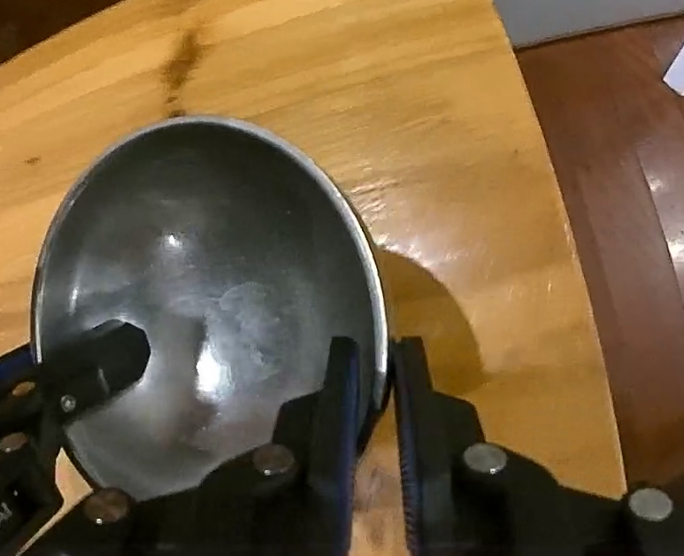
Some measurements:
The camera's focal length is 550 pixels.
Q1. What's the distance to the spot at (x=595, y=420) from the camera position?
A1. roughly 194 millimetres

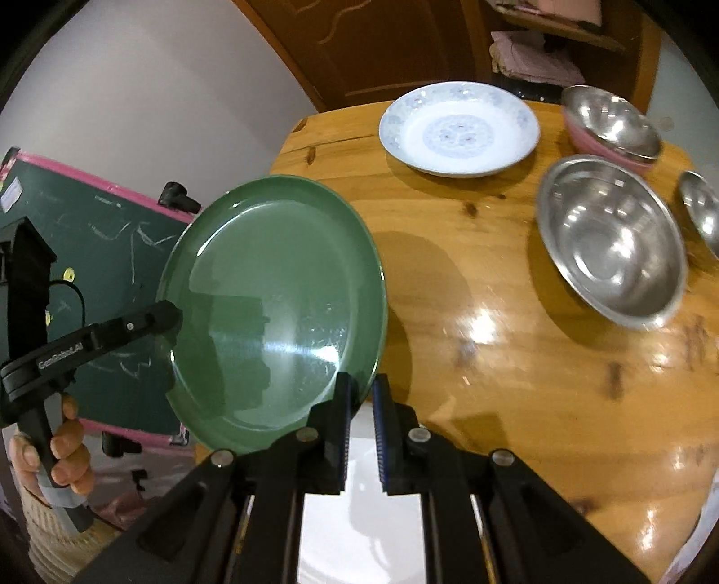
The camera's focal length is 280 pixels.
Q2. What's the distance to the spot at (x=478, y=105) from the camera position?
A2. roughly 241 millimetres

